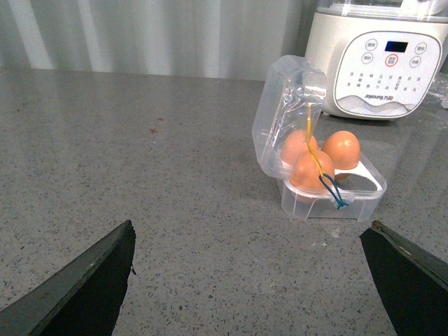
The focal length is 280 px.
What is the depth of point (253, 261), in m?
0.223
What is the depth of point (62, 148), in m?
0.373
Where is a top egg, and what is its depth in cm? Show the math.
Pixel: (343, 147)
Edges: (332, 134), (355, 165)
Apparent size = √((355 − 332)² + (165 − 134)²) = 39 px
Physical size ≈ 4.2 cm
Depth = focal length × physical size / apparent size = 280 × 4.2 / 39 = 30.2 cm
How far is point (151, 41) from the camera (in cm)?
68.9
